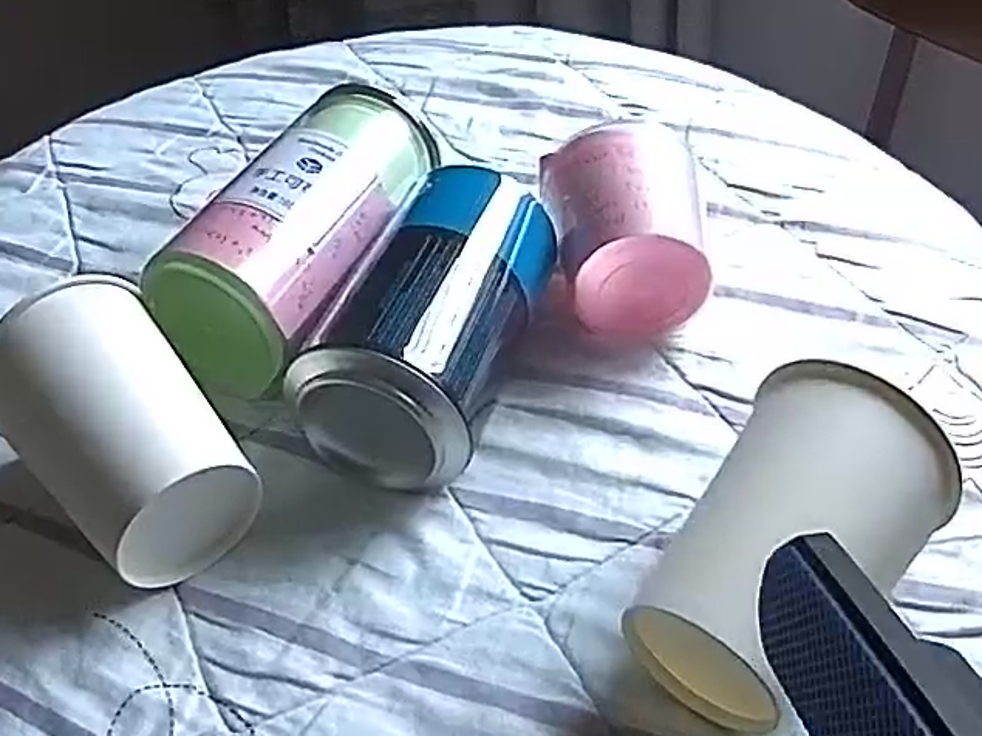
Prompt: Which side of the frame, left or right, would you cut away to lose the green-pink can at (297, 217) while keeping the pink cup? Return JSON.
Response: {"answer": "left"}

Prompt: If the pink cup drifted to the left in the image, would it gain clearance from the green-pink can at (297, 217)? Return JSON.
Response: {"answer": "no"}

